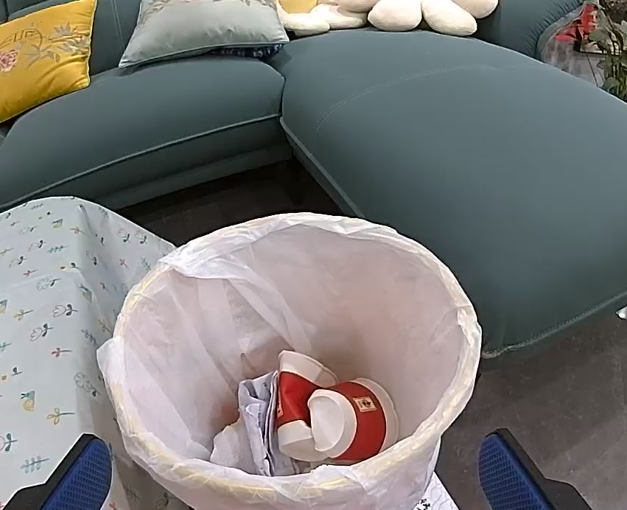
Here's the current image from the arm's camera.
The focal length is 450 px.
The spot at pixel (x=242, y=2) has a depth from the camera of 41.2 inches.
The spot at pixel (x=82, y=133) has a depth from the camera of 34.0 inches.
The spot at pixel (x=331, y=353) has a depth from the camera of 17.6 inches.
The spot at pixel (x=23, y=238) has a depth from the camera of 17.7 inches.
